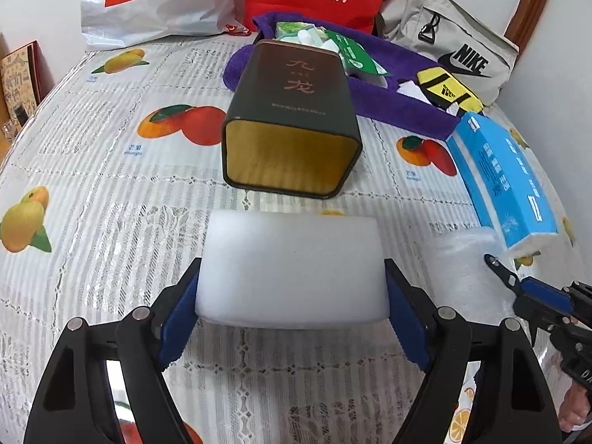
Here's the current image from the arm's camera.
Q1. How far do you reckon the purple towel seen at [383, 102] is from the beige Nike bag seen at [453, 45], in millimetres? Number only.
A1. 282

Q2. depth from camera for the purple towel
(in millimetres) Number only.
A2. 240

Q3. Tell me if the dark tin is wider than 30 mm.
A3. Yep.

